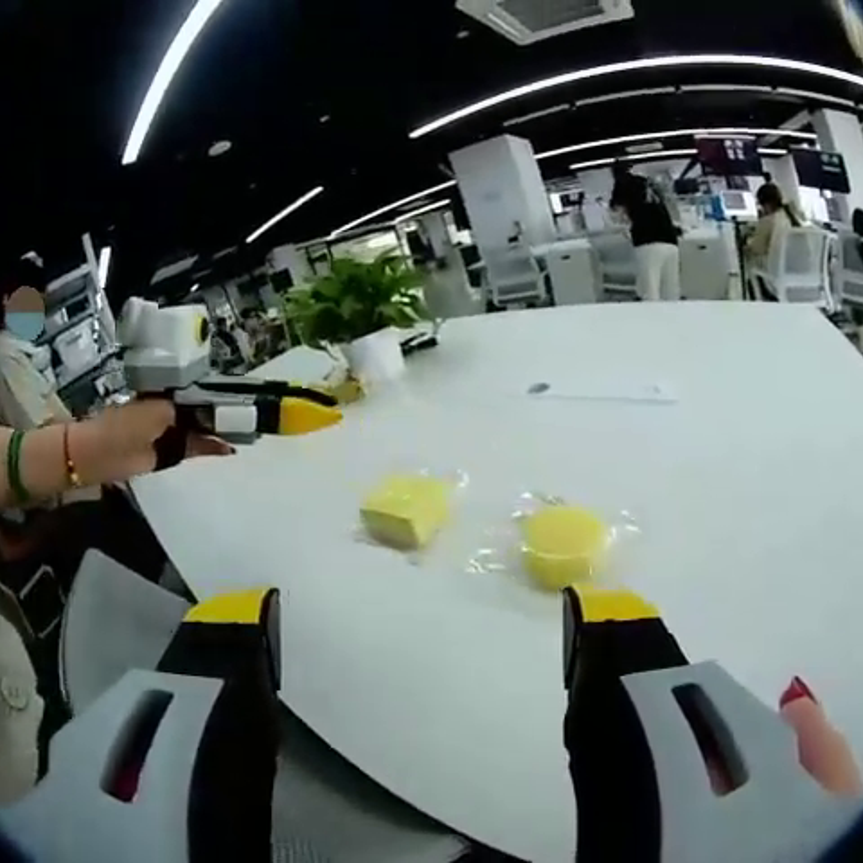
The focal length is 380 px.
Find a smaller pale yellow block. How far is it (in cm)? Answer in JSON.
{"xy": [407, 507], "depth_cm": 40.2}
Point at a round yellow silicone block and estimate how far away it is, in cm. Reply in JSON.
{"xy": [563, 538], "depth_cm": 29.4}
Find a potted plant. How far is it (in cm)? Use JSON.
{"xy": [351, 310], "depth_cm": 77.1}
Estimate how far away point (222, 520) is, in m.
0.577
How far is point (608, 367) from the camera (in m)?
0.635
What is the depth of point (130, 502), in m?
0.945
